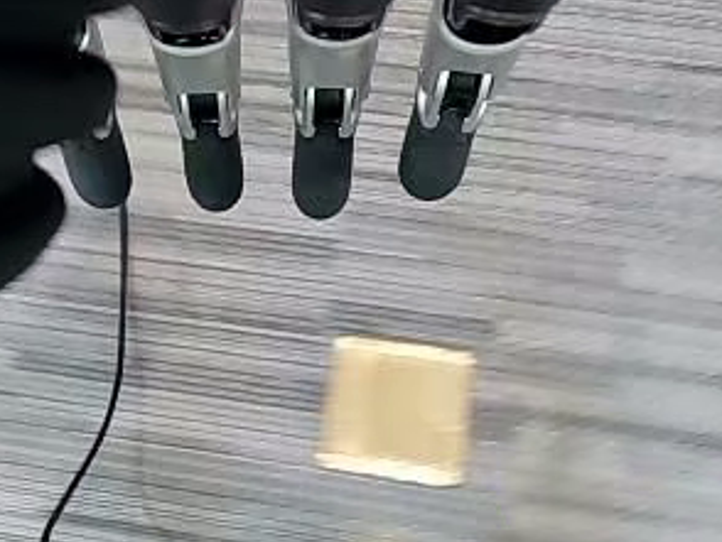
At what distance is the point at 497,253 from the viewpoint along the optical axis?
60.0 centimetres

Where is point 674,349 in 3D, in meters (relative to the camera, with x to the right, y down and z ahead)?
(0.224, 0.059, 0.594)

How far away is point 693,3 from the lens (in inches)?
26.06

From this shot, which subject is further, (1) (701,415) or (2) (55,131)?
(1) (701,415)

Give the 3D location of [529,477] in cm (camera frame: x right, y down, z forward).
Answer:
(11.9, 14.8, 56.0)

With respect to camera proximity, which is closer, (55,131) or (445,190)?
(55,131)

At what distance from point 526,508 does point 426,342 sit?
0.138 metres

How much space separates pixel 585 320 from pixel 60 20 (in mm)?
570

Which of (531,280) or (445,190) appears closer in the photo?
(445,190)

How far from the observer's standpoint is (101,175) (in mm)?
150

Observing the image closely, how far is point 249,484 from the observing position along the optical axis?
543mm

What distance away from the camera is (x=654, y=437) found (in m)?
0.576

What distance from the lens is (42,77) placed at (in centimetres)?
5.7

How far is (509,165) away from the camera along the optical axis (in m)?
0.619

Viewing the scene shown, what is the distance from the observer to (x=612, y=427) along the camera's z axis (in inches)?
22.64

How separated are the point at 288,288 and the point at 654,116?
0.304 metres

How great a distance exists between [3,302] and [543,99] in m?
0.443

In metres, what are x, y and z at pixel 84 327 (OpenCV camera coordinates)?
(-0.212, 0.042, 0.570)

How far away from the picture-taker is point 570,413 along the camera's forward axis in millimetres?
575

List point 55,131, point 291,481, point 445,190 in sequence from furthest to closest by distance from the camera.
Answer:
1. point 291,481
2. point 445,190
3. point 55,131

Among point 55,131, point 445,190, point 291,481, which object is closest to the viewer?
point 55,131

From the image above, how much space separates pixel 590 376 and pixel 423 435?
12.9cm

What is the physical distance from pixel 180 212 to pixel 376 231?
0.152 m
